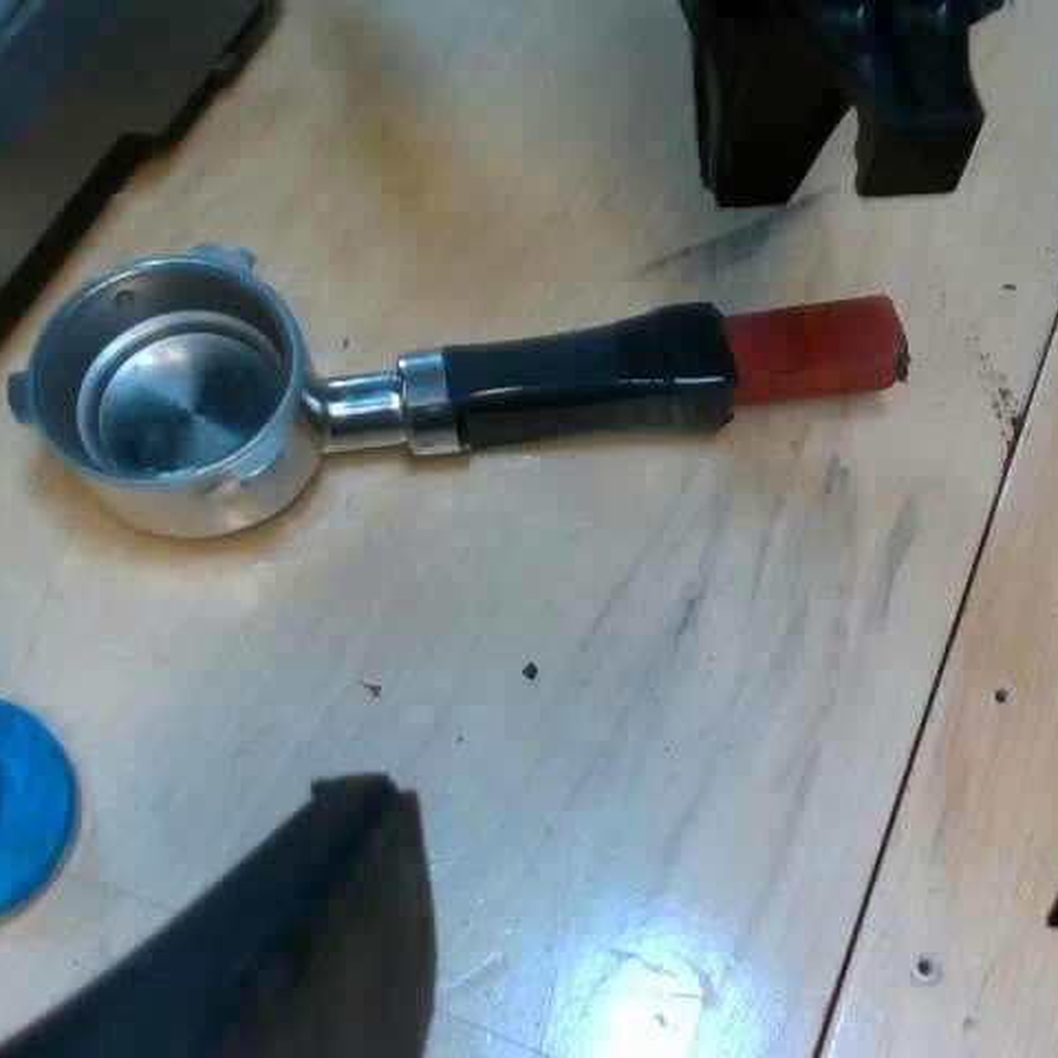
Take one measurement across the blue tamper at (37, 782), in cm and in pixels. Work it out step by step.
Actual size ~ 3.8 cm
Edge pixels: (37, 717), (37, 898)
Size in the image = 898 - 717 = 181 px
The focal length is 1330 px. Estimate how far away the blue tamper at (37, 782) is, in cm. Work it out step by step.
Depth = focal length * actual size / size in the image = 1330 * 3.8 / 181 = 27.9 cm
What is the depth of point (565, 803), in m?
0.31
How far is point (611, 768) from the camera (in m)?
0.31
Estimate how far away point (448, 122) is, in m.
0.39
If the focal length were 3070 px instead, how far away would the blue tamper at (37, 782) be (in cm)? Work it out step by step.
Depth = focal length * actual size / size in the image = 3070 * 3.8 / 181 = 64.5 cm
